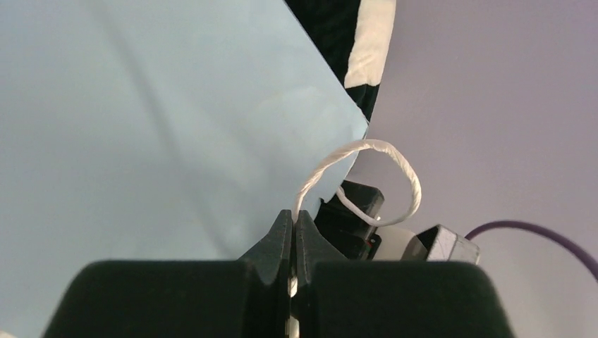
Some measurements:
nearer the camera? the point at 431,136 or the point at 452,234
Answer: The point at 452,234.
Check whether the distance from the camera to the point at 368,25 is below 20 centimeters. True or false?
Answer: False.
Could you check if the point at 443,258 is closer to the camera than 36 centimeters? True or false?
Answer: True.
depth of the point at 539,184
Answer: About 71.5 centimeters.
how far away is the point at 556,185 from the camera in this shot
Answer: About 70.2 centimeters.
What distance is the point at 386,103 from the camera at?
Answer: About 81.2 centimeters.
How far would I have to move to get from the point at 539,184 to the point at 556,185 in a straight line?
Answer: About 3.2 centimeters.
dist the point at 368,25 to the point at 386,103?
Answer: About 34.3 centimeters.
